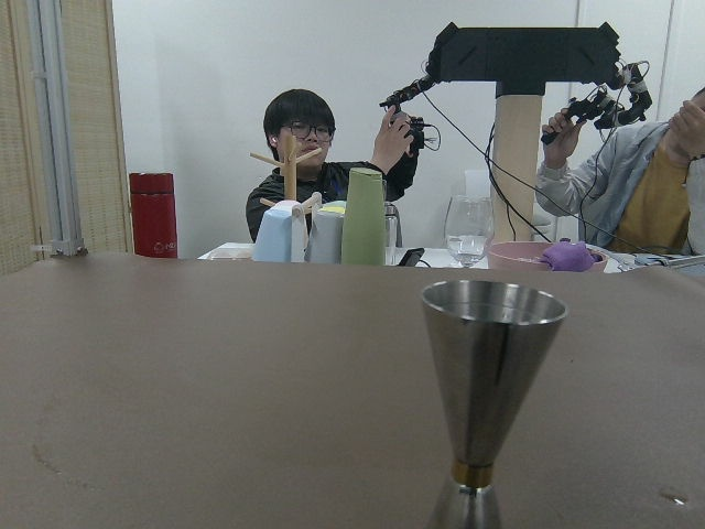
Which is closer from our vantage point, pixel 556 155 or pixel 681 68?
pixel 556 155

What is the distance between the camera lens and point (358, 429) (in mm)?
310

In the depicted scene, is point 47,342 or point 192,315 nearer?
point 47,342

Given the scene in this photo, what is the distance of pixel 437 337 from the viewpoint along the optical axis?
0.164 meters

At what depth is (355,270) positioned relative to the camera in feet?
2.305

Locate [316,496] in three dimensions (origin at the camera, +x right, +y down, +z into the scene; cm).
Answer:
(-1.8, 11.1, 24.9)

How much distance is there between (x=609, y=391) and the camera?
361 mm

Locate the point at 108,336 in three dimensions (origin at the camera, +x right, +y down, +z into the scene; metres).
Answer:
(-0.215, 0.061, 0.451)

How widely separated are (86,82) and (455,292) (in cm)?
179.4

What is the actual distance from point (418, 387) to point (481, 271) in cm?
37.0

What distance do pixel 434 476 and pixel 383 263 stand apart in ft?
1.817

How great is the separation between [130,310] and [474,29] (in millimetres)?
1043

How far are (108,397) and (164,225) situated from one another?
1.568ft

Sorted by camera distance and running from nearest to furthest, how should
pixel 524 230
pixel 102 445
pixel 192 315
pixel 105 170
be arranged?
pixel 102 445, pixel 192 315, pixel 524 230, pixel 105 170

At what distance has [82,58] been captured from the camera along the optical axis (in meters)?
1.602

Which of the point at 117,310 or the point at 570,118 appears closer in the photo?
the point at 117,310

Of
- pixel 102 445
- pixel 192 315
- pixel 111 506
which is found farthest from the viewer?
pixel 192 315

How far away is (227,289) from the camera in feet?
1.972

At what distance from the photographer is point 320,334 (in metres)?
0.462

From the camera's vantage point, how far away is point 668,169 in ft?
4.888

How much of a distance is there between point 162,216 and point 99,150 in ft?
3.713

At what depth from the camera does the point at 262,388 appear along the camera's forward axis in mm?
360

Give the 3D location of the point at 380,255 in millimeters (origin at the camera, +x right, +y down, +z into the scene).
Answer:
(43, -19, 794)
